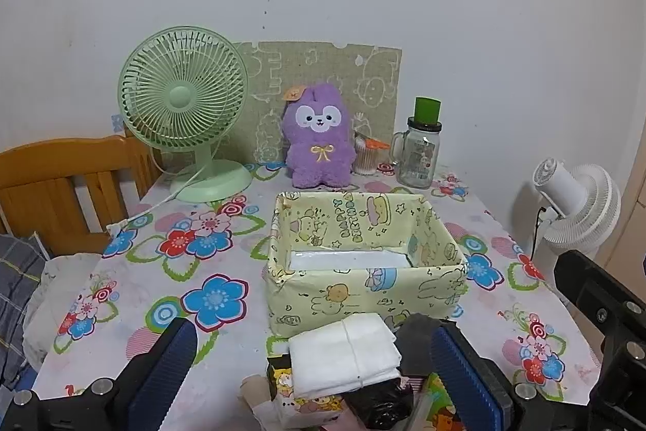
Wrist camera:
**Question:** If a slot were just wide enough for the white cloth @ (349, 354) to pass through, could the purple plush toy pass through it too?
**Answer:** No

**Question:** Suppose the purple plush toy is dragged straight away from the green desk fan. Which way does it move in the camera's view, left or right?
**Answer:** Right

**Question:** If the purple plush toy were used as a stand-in for the size of the white cloth @ (349, 354), would that overestimate or underestimate the size of the white cloth @ (349, 354)?
**Answer:** Overestimate

**Question:** Poking the green desk fan so it drifts toward the purple plush toy: left or right side, as the camera sees it?
**Answer:** Left

